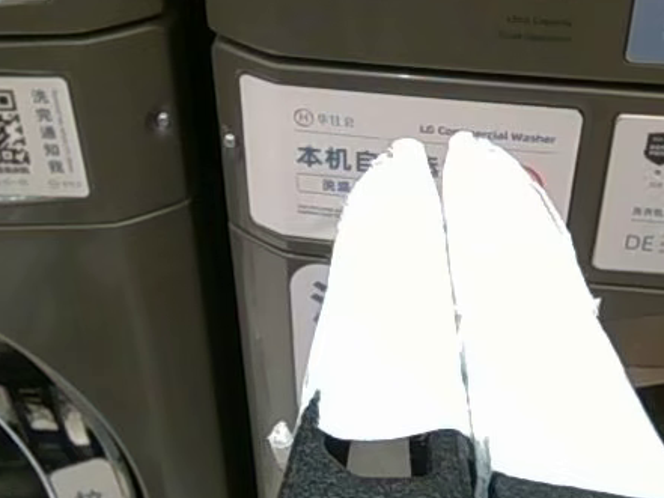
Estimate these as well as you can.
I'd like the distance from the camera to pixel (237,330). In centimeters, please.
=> about 76.2 centimeters
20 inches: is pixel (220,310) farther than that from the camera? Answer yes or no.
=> yes
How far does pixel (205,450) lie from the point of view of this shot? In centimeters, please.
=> about 81.2 centimeters
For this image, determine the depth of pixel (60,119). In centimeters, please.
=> about 59.9 centimeters
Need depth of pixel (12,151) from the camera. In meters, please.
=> about 0.614 meters
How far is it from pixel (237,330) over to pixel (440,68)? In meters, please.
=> about 0.319 meters
